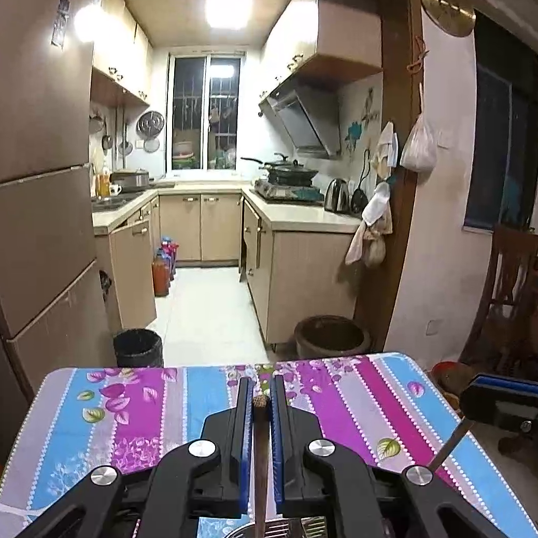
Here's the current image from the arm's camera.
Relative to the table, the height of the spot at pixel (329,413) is 0 mm.
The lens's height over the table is 399 mm.
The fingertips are 306 mm off the table.
